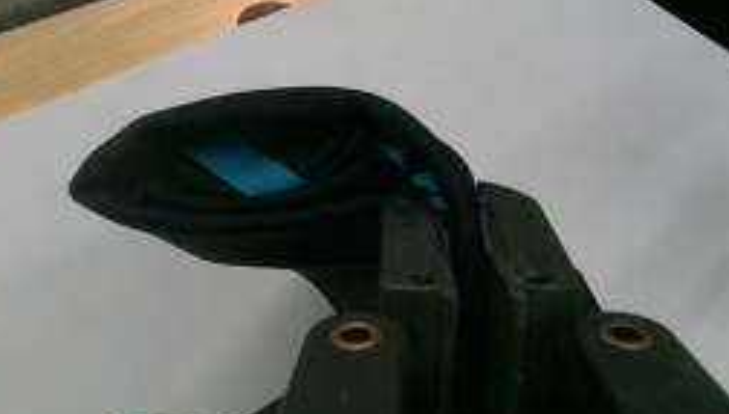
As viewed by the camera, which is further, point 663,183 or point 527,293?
point 663,183

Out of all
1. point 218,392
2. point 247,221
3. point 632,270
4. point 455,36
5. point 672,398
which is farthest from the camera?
point 455,36

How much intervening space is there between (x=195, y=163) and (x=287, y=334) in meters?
0.17

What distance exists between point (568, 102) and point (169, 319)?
27.6 cm

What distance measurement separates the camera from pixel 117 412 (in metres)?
0.26

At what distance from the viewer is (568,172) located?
1.201 feet

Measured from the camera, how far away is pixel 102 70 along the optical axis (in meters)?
0.41

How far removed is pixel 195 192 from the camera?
13.2cm

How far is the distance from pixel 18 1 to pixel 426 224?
1515 millimetres

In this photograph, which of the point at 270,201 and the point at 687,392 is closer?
the point at 687,392

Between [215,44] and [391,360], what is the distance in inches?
14.42

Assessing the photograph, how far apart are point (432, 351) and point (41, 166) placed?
12.19 inches

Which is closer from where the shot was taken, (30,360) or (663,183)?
(30,360)

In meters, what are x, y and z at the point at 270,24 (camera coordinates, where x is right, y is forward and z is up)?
(-0.062, 0.417, 0.121)

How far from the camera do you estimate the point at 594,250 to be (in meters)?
0.33

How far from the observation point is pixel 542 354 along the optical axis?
0.258 ft

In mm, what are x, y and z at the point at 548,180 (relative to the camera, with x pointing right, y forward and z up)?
(107, 360, 15)

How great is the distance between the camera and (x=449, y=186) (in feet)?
0.33

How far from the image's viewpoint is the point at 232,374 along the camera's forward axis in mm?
275

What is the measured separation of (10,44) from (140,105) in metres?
0.12

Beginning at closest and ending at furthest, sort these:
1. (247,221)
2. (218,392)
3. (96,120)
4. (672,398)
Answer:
(672,398) < (247,221) < (218,392) < (96,120)

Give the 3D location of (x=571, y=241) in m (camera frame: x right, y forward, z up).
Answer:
(0.112, 0.336, -0.019)

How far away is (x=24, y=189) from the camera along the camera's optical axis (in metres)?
0.32
